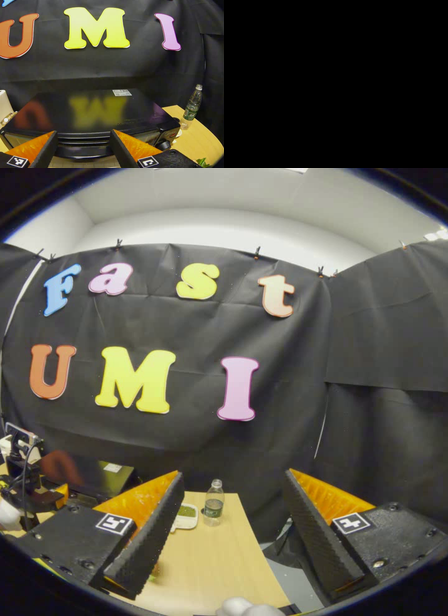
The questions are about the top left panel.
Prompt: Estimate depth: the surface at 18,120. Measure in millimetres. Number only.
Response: 137

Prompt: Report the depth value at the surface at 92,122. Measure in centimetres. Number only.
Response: 16.4

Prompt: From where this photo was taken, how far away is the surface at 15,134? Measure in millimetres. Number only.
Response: 103

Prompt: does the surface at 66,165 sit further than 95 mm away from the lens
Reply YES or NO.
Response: YES.

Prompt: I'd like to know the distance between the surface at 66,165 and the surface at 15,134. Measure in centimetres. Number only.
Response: 10.3

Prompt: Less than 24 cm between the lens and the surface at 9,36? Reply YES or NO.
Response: NO.

